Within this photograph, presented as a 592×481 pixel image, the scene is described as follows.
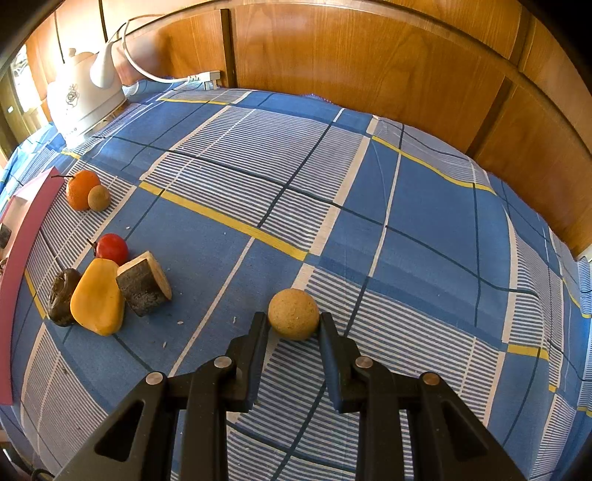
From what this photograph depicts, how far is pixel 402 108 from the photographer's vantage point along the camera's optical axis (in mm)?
227

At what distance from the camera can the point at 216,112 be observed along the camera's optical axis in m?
0.227

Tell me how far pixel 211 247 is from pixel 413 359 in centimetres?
14.6

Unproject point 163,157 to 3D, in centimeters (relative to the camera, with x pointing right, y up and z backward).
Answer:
(-12.8, 10.2, -18.7)

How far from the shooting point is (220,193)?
16.4 cm

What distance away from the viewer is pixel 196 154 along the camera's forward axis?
0.187 m

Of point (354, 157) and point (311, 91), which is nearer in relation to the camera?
point (354, 157)

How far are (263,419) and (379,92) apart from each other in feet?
1.157

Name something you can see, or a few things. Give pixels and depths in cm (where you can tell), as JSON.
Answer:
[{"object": "tan ball", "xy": [293, 313], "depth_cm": 10.8}, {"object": "red fruit", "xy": [112, 248], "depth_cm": 12.0}, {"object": "dark fruit", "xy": [63, 296]}, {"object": "wood chunk", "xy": [144, 283], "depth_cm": 10.3}, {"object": "small brown ball", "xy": [99, 198], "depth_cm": 14.4}, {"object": "yellow pear", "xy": [98, 302], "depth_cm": 9.5}]

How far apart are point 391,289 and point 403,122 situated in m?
0.251

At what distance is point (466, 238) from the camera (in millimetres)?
154

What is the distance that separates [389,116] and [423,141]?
0.066 m

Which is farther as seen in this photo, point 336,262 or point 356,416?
point 336,262

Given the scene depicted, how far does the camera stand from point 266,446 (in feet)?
0.293

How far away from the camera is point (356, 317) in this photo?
126mm

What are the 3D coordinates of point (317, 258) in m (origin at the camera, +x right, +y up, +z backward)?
(0.017, 0.000, -0.142)

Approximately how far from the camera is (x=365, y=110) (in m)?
0.255

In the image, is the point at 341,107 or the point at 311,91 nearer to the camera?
the point at 341,107
